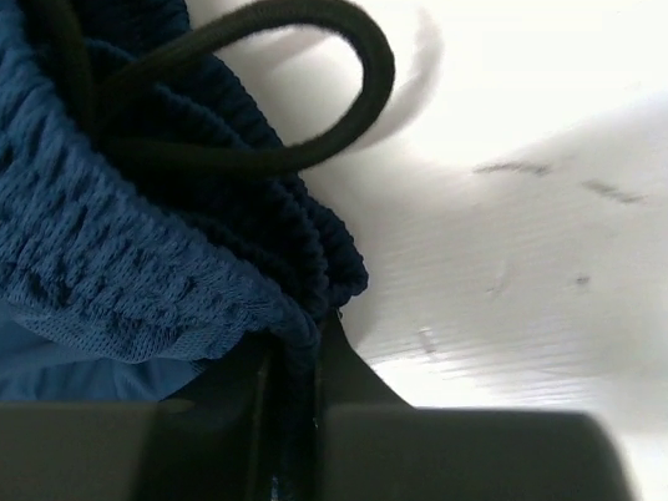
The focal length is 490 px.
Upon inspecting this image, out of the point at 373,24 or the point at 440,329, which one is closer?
the point at 373,24

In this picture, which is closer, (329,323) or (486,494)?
(486,494)

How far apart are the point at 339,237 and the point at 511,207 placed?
0.044 meters

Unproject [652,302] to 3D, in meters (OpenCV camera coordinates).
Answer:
(0.079, 0.013, 0.122)

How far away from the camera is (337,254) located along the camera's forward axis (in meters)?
0.132

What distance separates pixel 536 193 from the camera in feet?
0.377

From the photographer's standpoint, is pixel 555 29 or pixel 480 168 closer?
pixel 555 29

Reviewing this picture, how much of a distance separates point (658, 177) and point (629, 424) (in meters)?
0.086

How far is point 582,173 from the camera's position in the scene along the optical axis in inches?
4.27

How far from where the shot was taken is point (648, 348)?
13.1cm

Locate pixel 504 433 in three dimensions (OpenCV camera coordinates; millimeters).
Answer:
(11, 12, 33)

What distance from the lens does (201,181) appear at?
0.117m

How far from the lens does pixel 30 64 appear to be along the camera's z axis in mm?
96

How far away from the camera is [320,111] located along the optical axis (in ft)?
0.394

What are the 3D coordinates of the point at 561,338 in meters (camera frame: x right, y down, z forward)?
(0.064, 0.025, 0.138)

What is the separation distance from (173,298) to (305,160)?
0.045 m

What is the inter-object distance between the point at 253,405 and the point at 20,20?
3.52 inches

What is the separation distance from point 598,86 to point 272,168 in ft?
0.225

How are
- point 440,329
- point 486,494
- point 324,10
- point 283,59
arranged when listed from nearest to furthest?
point 486,494 < point 324,10 < point 283,59 < point 440,329

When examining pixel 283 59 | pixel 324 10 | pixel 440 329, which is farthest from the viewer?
pixel 440 329

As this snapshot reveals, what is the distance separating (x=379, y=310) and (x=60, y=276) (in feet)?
0.297

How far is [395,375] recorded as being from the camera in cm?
17.2

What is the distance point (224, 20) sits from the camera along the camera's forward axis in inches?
3.76
